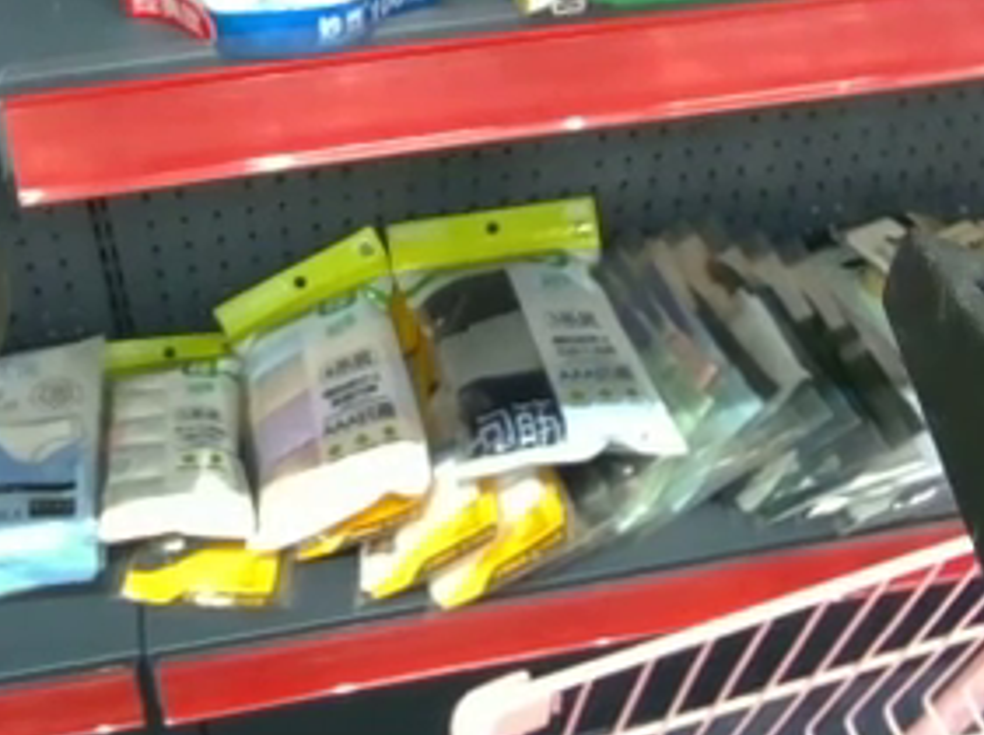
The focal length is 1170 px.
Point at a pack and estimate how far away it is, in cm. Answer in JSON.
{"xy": [337, 439], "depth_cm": 76.6}
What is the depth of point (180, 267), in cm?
88.8
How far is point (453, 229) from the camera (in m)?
0.875
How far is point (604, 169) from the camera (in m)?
0.918
